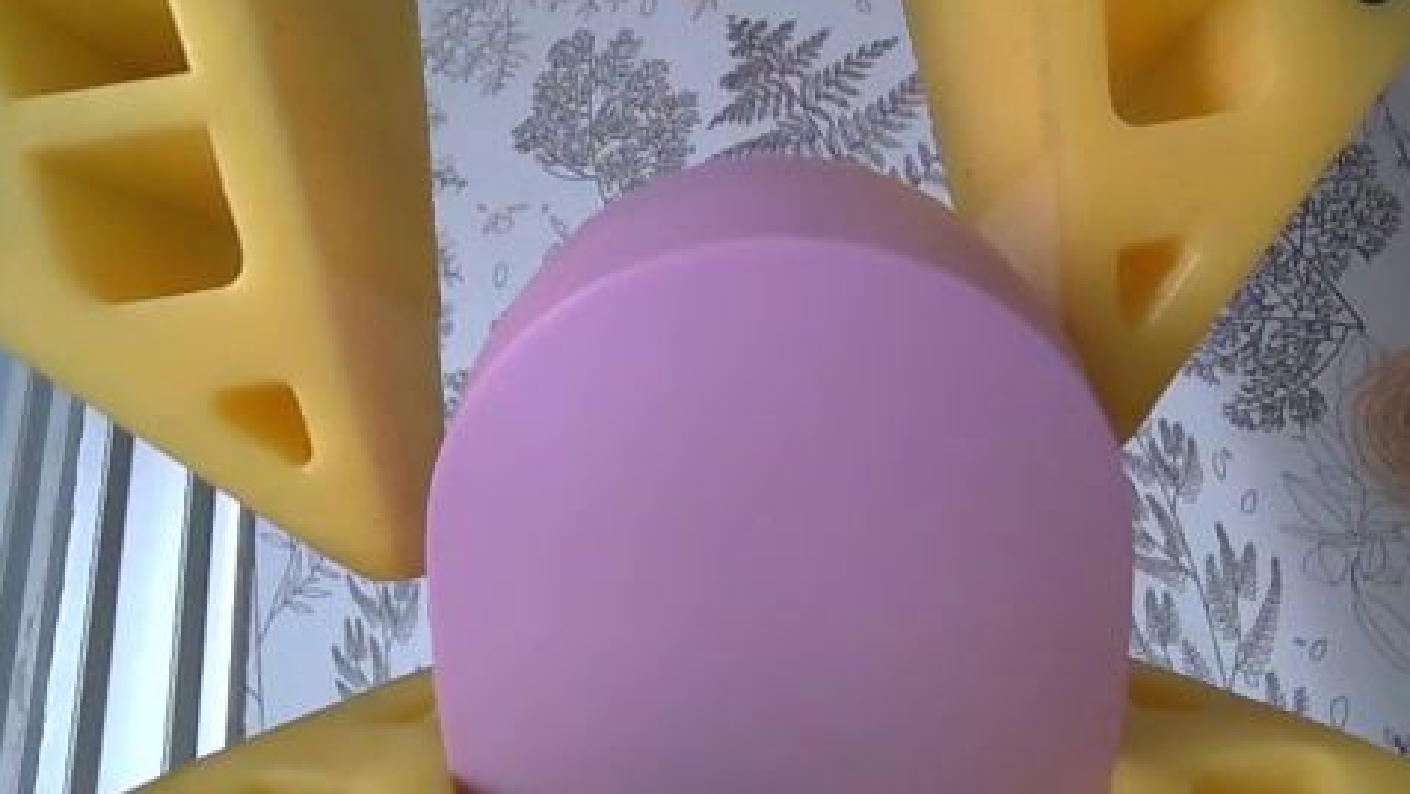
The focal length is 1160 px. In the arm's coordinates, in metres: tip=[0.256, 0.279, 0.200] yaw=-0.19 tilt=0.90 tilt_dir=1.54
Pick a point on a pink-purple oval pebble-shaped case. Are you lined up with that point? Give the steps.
Pink-purple oval pebble-shaped case: at (783, 552)
Going straight down, the gripper lands at: (775, 712)
Gap right in the image ≈ 0.007 m
Gap up in the image ≈ 0.005 m
Image right, in the arm's axes = (cos(yaw), sin(yaw)) = (cos(-0.19), sin(-0.19)) = (0.982, -0.189)
Image up, in the arm's axes = (-sin(yaw), cos(yaw)) = (0.189, 0.982)
Move = gap right × image right + gap up × image up = 0.007 × (0.982, -0.189) + 0.005 × (0.189, 0.982) = (0.008, 0.004) m
Target = tip + move = (0.256, 0.279) + (0.008, 0.004) = (0.264, 0.283) m
Length of the move = √(0.008² + 0.004²) = 0.009 m
Lined up (within 0.02 m)? 0.009 < 0.02, so yes
